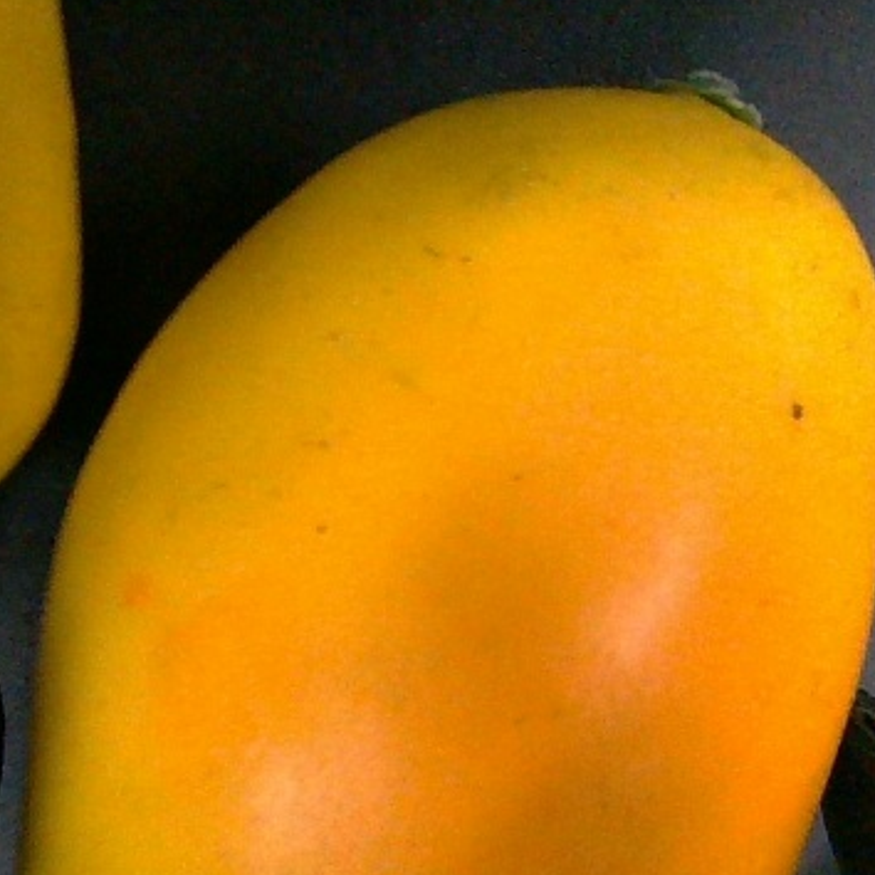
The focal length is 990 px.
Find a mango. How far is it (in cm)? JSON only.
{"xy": [473, 604], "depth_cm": 5.9}
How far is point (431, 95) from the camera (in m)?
0.10
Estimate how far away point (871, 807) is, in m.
0.09
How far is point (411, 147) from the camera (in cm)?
6.7
